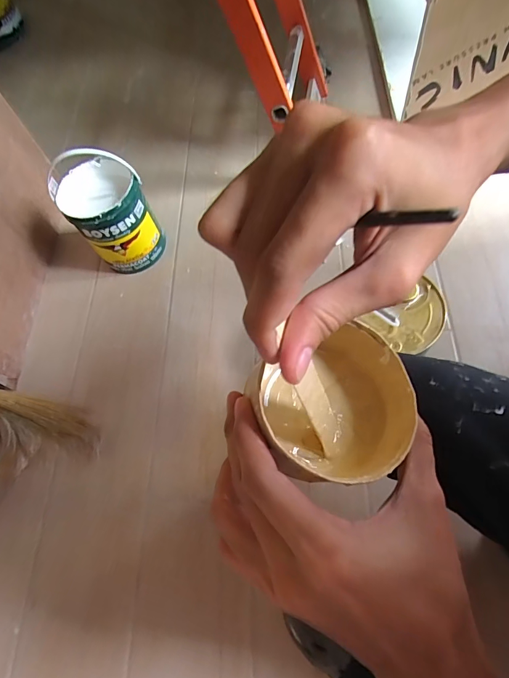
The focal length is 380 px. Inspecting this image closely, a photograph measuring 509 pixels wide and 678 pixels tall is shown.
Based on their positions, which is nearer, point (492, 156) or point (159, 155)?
point (492, 156)

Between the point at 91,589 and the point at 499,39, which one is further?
the point at 499,39

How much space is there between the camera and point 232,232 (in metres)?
0.145

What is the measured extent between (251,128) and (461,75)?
64.2 cm

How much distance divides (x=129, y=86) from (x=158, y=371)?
1.024m

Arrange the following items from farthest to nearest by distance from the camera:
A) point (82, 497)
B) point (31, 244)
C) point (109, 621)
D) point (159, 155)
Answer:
point (159, 155) → point (31, 244) → point (82, 497) → point (109, 621)

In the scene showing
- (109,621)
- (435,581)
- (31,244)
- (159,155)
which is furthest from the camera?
(159,155)

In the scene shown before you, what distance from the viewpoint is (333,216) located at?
12.1 cm

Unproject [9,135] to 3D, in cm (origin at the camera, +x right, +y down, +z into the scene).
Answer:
(-56.5, -47.0, 88.1)

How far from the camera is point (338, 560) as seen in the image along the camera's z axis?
148mm

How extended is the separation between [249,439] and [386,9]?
1.611 meters

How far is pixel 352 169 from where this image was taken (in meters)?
0.115

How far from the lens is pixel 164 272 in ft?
2.916

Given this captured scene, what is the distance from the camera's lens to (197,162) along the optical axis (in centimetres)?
111.3

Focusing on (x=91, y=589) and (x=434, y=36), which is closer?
(x=91, y=589)

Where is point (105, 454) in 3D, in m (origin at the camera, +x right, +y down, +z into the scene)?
(-0.286, 0.222, 0.728)

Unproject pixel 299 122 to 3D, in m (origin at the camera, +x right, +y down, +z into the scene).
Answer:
(0.015, -0.073, 0.128)

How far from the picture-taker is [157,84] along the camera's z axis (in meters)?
1.240

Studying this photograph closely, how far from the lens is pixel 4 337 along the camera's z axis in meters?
0.811

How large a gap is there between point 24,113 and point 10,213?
674 mm

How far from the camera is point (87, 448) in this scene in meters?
0.738

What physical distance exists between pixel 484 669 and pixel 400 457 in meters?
0.089

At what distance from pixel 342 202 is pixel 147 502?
703 millimetres
